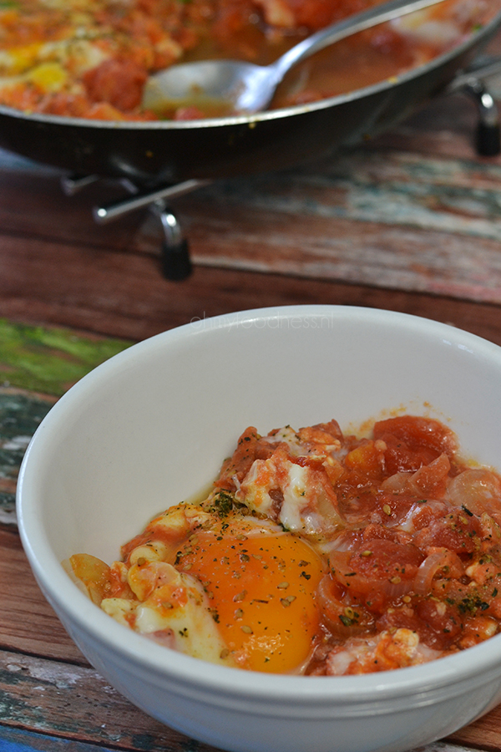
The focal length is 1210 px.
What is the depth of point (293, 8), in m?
0.57
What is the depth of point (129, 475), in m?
0.34
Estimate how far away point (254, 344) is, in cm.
35.1
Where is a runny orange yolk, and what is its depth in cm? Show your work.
Pixel: (259, 595)
Opposite edges: (207, 531), (302, 662)
Apparent size = √((302 - 207)² + (662 - 531)²) = 162 px
Real size ≈ 4.0 cm
Depth = focal length × real size / apparent size = 1210 × 4.0 / 162 = 29.9 cm
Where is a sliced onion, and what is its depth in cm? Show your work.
Pixel: (341, 612)
Opposite edges: (318, 585), (362, 633)
Apparent size = √((362 - 318)² + (633 - 585)²) = 65 px
Real size ≈ 1.6 cm
Depth = focal length × real size / apparent size = 1210 × 1.6 / 65 = 29.8 cm
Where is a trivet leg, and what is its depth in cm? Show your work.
Pixel: (173, 244)
Opposite edges: (161, 199), (181, 279)
Apparent size = √((181 - 161)² + (279 - 199)²) = 82 px
Real size ≈ 3.2 cm
Depth = focal length × real size / apparent size = 1210 × 3.2 / 82 = 47.2 cm
